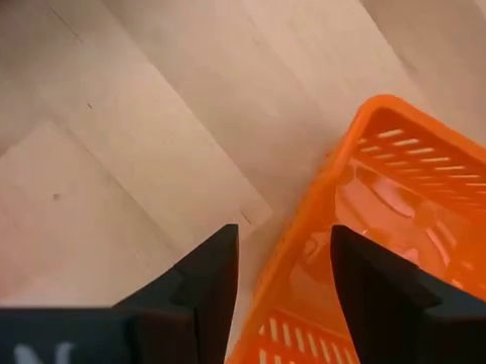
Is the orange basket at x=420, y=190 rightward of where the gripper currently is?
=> yes
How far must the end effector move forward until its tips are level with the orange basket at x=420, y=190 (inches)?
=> 2.1
